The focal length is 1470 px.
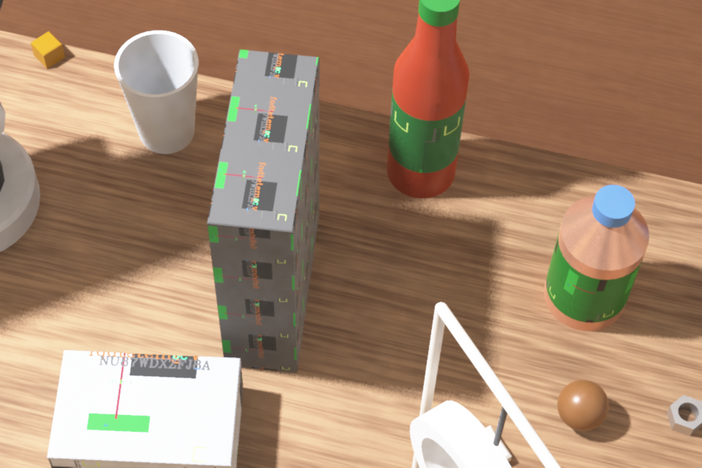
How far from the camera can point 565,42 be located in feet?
4.927

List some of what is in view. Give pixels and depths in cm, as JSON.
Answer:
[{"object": "bottle", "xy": [596, 259], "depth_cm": 111.7}]

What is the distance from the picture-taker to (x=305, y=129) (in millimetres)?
1035

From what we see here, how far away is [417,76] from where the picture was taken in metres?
1.138

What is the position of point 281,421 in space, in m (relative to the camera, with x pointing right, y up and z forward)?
(-0.054, -0.148, 1.158)

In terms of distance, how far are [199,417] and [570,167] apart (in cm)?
40.8

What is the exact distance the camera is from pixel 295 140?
3.379 feet

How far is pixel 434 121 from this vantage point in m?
1.170

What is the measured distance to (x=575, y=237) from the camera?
3.681ft

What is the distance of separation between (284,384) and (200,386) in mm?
85

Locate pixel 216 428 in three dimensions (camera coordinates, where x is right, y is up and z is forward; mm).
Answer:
(-101, -145, 1096)

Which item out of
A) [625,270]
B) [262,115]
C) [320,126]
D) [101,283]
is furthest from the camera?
[320,126]

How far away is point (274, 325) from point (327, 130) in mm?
252

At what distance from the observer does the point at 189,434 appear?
1.094m

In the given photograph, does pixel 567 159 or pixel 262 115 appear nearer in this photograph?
pixel 262 115

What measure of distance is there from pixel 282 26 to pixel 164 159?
36.4 centimetres

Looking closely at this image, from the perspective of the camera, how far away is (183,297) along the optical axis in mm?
1213

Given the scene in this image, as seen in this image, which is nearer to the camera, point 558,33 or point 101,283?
point 101,283
